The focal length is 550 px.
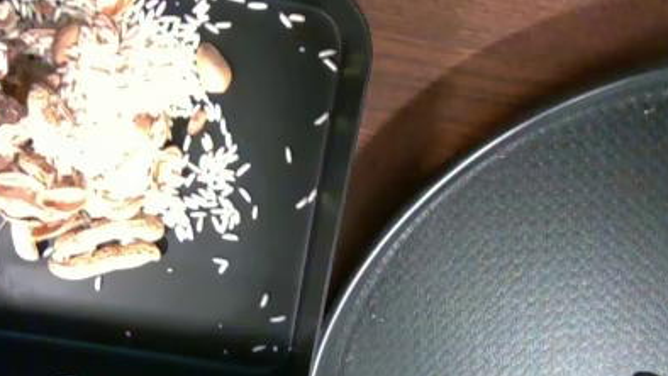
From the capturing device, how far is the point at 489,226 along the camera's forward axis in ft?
0.79

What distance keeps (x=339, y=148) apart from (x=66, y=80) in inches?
4.19

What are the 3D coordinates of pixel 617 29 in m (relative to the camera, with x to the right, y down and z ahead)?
(0.115, -0.064, 0.219)

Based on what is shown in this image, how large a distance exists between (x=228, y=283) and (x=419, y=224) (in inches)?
3.54

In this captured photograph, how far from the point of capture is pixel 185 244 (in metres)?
0.24

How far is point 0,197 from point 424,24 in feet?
0.60

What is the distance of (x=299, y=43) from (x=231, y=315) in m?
0.12

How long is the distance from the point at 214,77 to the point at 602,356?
221 mm

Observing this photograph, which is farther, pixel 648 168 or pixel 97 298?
pixel 97 298

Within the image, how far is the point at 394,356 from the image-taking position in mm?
259

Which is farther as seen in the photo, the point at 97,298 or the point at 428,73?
the point at 97,298

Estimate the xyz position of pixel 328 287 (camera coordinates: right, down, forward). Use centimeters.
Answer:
(-0.2, 4.1, 22.8)

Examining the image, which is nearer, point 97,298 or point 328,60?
point 328,60

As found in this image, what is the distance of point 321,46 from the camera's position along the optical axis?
0.723 feet

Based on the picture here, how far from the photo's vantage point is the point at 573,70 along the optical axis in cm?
22.3

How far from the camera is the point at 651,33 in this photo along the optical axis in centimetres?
21.9

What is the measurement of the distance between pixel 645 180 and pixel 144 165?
0.21 metres

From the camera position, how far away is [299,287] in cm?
25.0

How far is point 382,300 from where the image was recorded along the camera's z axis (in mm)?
251

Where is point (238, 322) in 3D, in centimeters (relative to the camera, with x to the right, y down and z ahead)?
(-4.4, 6.3, 25.5)

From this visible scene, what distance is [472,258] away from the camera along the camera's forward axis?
0.24 metres
